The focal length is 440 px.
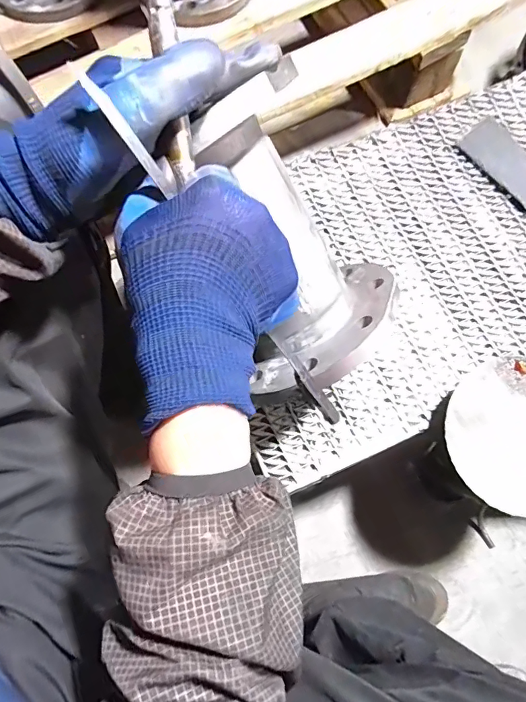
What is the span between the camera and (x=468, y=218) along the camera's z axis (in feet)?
1.898

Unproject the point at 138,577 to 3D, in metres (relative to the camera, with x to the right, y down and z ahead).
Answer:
(-0.057, 0.103, 0.198)

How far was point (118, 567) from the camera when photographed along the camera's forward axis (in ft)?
0.667

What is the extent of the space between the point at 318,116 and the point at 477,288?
1.577ft

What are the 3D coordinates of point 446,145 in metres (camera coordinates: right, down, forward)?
(0.249, -0.277, 0.602)

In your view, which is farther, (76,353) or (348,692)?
(76,353)

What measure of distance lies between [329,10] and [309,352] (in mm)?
644

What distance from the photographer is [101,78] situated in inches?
9.48

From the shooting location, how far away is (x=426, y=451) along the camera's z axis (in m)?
0.570

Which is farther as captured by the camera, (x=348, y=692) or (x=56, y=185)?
(x=348, y=692)

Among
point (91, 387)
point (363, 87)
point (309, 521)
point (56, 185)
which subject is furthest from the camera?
point (363, 87)

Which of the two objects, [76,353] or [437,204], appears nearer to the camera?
[76,353]

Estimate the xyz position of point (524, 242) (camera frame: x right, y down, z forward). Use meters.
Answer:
(0.338, -0.139, 0.565)

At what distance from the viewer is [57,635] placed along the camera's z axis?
0.285m

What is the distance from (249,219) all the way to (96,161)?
0.092 metres

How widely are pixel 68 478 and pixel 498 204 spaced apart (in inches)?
23.50

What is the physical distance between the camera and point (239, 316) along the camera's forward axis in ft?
0.752

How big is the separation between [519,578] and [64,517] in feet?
2.131

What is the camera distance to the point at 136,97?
23.5 cm

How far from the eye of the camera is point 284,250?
24.3 centimetres

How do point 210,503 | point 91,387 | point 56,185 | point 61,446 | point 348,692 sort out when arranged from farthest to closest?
point 91,387
point 61,446
point 348,692
point 56,185
point 210,503

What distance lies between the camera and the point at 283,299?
25.3 centimetres

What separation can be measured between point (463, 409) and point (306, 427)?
173mm
